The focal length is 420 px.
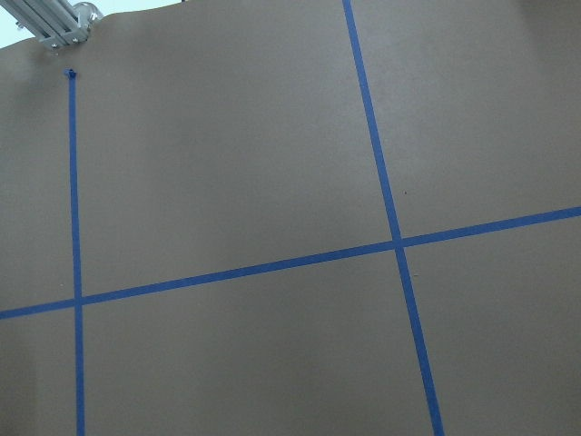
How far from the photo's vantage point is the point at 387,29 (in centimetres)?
54.6

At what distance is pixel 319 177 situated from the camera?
51.2 cm

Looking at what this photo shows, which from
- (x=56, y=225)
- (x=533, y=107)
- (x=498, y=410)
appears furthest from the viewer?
(x=56, y=225)

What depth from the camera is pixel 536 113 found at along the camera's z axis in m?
0.489

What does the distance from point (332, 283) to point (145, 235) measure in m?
0.242

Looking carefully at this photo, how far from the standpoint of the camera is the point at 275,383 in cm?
46.2

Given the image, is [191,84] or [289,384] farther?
[191,84]

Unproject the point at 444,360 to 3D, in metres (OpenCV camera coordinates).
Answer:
(0.160, 0.151, 0.441)

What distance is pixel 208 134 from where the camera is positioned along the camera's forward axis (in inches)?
21.65

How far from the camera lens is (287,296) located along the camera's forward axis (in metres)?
0.483

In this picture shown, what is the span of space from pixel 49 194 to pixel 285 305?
1.168 feet

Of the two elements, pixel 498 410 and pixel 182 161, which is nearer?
pixel 498 410

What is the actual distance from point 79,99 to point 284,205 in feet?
1.120

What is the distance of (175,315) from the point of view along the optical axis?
49.8 centimetres

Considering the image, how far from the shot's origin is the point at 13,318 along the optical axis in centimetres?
53.0

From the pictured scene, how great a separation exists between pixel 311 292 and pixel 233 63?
1.065 ft

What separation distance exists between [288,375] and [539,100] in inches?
16.94

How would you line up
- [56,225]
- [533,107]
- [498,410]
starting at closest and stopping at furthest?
[498,410], [533,107], [56,225]

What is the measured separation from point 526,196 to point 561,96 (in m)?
0.131

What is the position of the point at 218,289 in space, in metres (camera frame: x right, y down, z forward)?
(-0.087, 0.086, 0.498)

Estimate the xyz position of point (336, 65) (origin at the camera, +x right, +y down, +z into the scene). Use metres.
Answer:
(0.058, -0.196, 0.545)

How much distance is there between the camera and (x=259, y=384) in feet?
1.524
